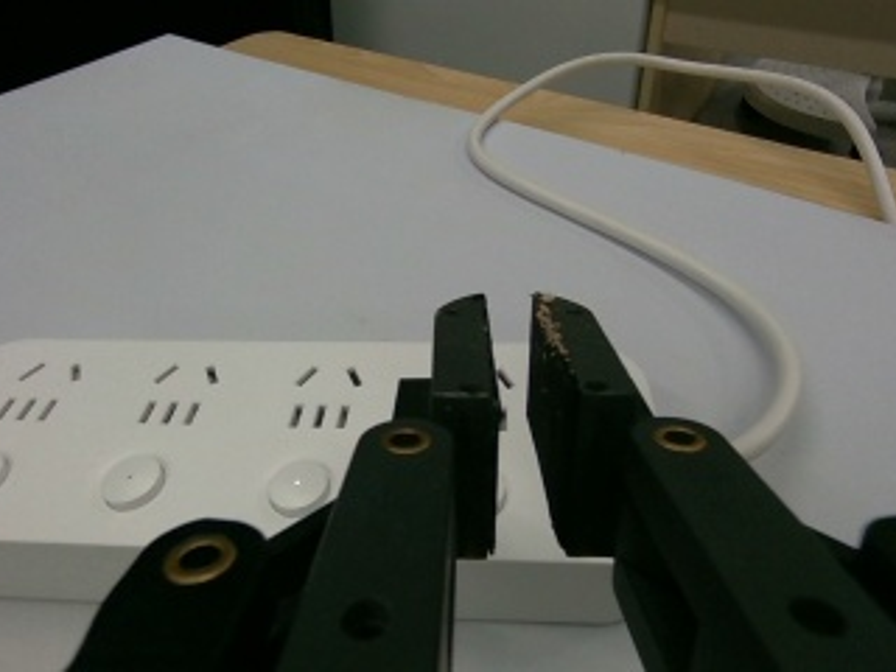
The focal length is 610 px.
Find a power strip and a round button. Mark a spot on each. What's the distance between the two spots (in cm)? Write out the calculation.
Power strip: at (82, 443), depth ≈ 15.7 cm
Round button: at (301, 483), depth ≈ 14.4 cm
Gap in the image plane ≈ 6.1 cm
Depth gap = 15.7 − 14.4 = 1.3 cm
Total distance = √(gap in the image plane² + depth gap²) = √(6.1² + 1.3²) = 6.2 cm
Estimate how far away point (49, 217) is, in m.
0.314
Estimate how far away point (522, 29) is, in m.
1.349
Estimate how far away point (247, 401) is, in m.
0.165
